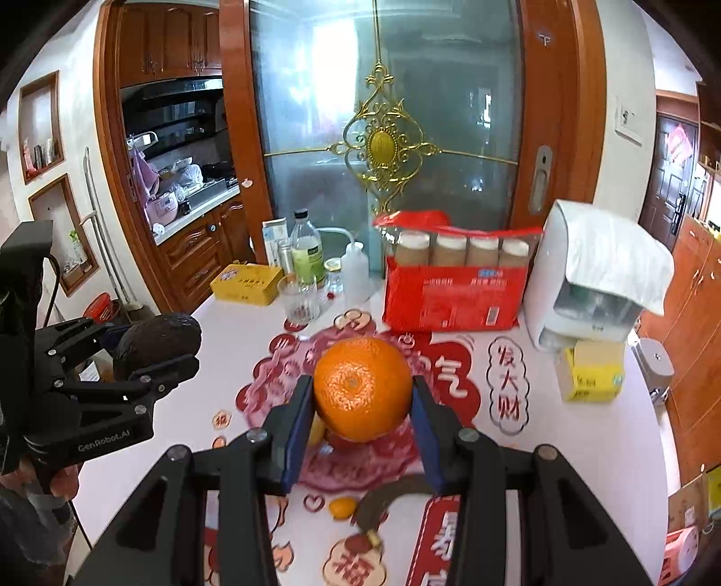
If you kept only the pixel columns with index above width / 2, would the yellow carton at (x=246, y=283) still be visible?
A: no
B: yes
A
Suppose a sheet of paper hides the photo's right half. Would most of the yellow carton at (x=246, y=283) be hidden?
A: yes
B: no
B
